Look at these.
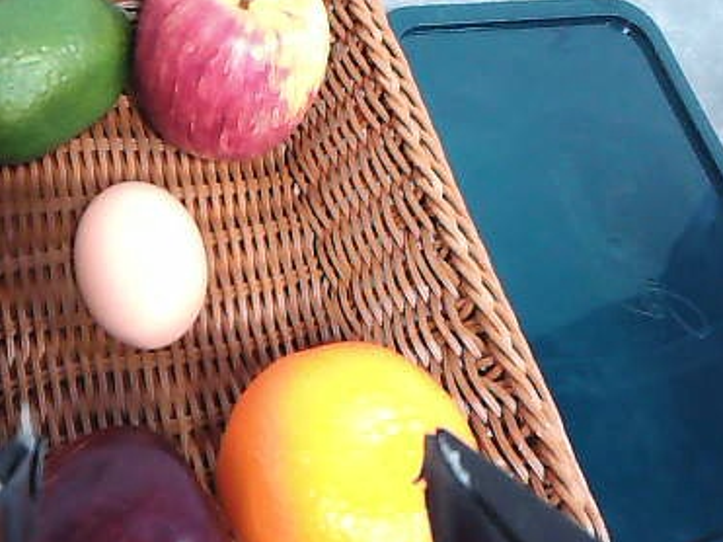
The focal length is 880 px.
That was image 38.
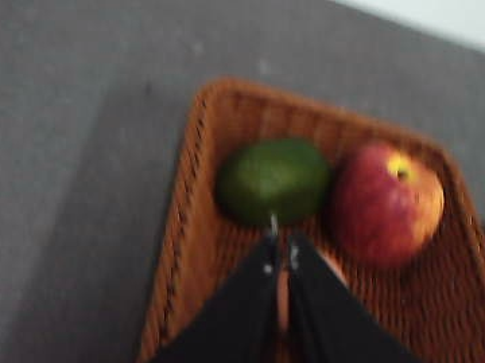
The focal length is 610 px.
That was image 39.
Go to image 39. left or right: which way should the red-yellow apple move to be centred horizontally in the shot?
Left.
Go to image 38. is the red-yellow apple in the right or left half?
Left.
